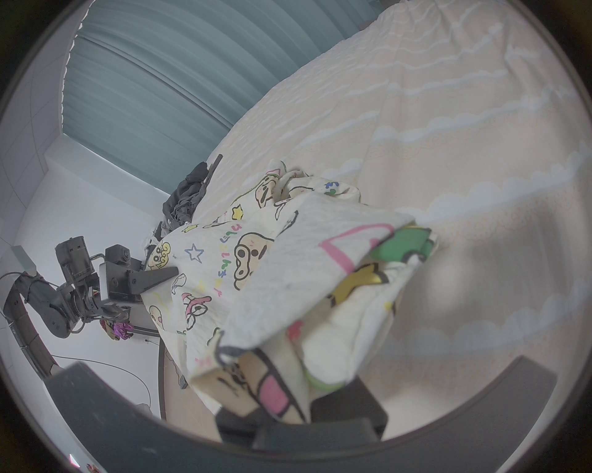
how far is it the spot at pixel (224, 123) to the spot at pixel (261, 95)
Give it in centimetres. Roughly 45.3cm
Can you tell how far the spot at pixel (224, 123) is from the camera? Give it in centimetres. Roughly 126.2cm
The spot at pixel (416, 184) or the spot at pixel (178, 115), which one's closer? The spot at pixel (416, 184)
What's the additional depth of the spot at pixel (210, 138) compared with the spot at pixel (261, 95)? Give it in centimetres. Roughly 32.6cm
When you look at this photo, can you tell me which of the two, the spot at pixel (151, 237) or the spot at pixel (413, 121), is positioned farther away from the camera that took it? The spot at pixel (151, 237)
